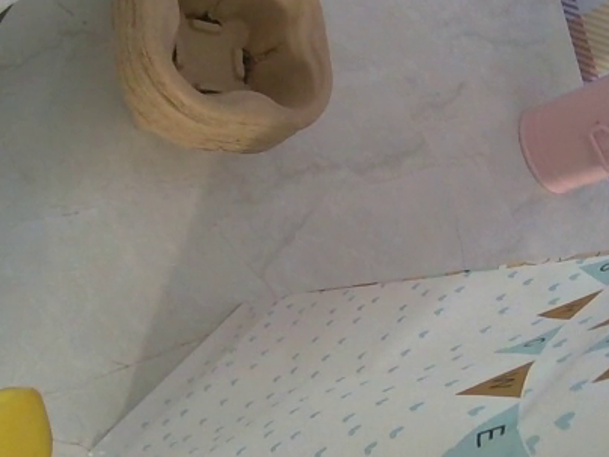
Quick check: how far is the spot at [217, 445] from the spot at [520, 299]? Use inches. Number only.

3.9

Find the depth of the spot at [258, 254]. Use inches. Number only.

14.1

Which is the far one, the spot at [140, 343] or the spot at [520, 299]?

spot at [140, 343]

Need to know if the spot at [541, 429] is further from the camera than the spot at [217, 445]. Return a boolean.

False

Between the spot at [490, 202] and the spot at [541, 429], what's the distance? Use inches. Number only.

17.3

distance camera the spot at [302, 36]
Use inches. Number only.

12.4

Estimate the distance that separates the spot at [258, 254] and the spot at [140, 343]. Use inches. Number only.

3.5

Estimate how far from the lens the spot at [490, 202] is. Use inches. Number only.

20.2

